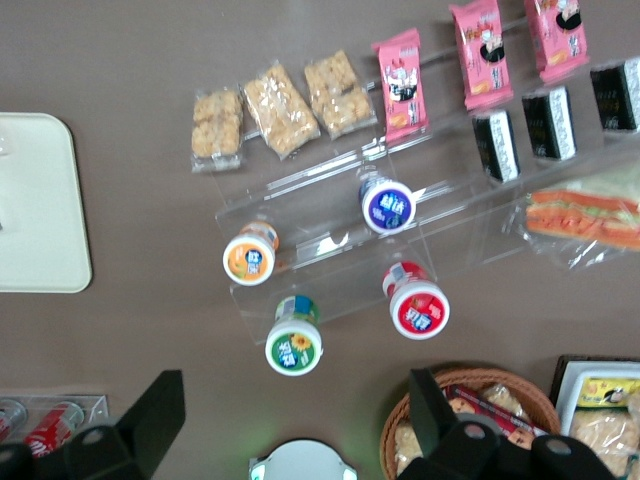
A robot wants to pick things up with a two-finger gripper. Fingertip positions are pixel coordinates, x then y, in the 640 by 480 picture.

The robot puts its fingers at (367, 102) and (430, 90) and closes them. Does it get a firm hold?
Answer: Yes

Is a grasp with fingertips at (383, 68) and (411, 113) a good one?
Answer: No

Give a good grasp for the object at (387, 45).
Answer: [[371, 96], [423, 86]]

